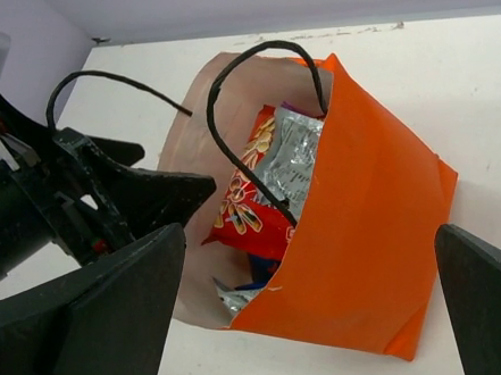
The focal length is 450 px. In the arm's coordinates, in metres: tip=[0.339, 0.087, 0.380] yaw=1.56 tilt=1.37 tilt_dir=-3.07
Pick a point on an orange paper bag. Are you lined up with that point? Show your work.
Orange paper bag: at (351, 285)
Going straight down, the gripper lands at: (450, 352)
Offset right in the picture ≈ -0.040 m
Offset up in the picture ≈ 0.028 m
Picture right, in the arm's axes = (cos(yaw), sin(yaw)) = (cos(1.56), sin(1.56)) = (0.011, 1.000)
Picture up, in the arm's axes = (-sin(yaw), cos(yaw)) = (-1.000, 0.011)
Move = offset right × picture right + offset up × picture up = -0.040 × (0.011, 1.000) + 0.028 × (-1.000, 0.011) = (-0.028, -0.040) m
Goal = tip + move = (0.339, 0.087) + (-0.028, -0.040) = (0.311, 0.047) m
Length of the move = √((-0.028)² + (-0.040)²) = 0.049 m
Lined up (within 0.02 m)? 0.049 ≥ 0.02, so no
